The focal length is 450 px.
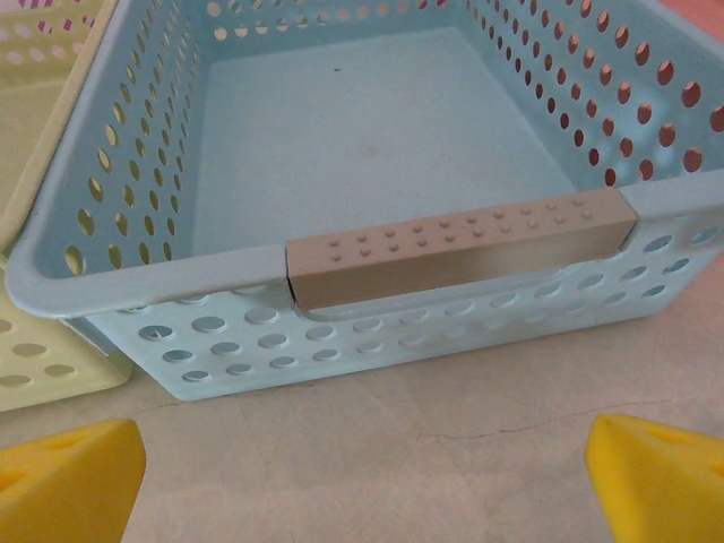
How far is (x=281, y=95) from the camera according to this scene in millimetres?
294

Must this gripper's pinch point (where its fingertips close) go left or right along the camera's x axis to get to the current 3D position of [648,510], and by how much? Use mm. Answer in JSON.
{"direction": "right", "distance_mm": 48}

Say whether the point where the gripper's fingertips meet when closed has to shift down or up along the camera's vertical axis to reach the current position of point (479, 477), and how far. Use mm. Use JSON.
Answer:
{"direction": "down", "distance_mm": 32}

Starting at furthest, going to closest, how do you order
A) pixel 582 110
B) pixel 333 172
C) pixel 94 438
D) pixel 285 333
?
pixel 333 172 → pixel 582 110 → pixel 285 333 → pixel 94 438

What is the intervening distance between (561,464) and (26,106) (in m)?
0.377

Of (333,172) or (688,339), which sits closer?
(688,339)

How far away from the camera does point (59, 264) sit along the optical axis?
113mm

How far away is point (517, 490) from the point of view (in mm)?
142

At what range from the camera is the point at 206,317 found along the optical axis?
117mm

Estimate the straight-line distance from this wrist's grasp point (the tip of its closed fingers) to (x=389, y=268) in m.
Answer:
0.037

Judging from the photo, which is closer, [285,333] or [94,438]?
[94,438]

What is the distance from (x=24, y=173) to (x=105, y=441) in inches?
3.28

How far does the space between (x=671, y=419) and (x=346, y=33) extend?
0.312 m

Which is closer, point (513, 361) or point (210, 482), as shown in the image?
point (210, 482)

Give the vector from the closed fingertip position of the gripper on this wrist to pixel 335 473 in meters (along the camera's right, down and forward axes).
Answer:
(-0.009, 0.032, 0.055)

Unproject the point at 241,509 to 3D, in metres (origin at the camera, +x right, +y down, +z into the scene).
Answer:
(-0.037, 0.076, 0.142)

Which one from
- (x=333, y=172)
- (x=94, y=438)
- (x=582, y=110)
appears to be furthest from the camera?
(x=333, y=172)

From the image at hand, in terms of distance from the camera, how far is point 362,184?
0.770ft

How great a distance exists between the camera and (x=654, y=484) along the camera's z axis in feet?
0.241

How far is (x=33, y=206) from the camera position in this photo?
0.115 metres

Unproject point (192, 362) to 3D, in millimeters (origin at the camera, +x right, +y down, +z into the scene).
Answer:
(-51, 28, 138)

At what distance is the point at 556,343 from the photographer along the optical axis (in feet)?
0.567

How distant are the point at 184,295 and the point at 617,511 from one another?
9.9 cm

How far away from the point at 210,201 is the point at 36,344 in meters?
0.115

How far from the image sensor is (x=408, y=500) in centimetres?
14.2

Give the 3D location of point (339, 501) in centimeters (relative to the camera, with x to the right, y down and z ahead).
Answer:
(-0.5, 7.4, 14.3)

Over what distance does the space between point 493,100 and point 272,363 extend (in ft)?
0.723
